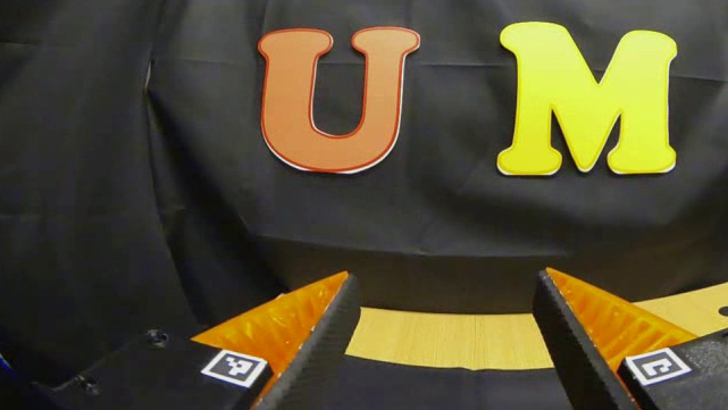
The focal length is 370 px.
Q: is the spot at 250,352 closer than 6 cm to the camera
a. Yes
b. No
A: b. No
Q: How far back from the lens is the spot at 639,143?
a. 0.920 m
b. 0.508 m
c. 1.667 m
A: b. 0.508 m
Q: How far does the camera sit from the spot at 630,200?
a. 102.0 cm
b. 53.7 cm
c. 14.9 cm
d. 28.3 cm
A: b. 53.7 cm
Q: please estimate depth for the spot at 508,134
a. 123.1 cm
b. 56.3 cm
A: b. 56.3 cm
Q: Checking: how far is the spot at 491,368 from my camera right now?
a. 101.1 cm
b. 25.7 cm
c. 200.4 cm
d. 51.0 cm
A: d. 51.0 cm
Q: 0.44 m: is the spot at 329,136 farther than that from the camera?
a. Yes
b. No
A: a. Yes
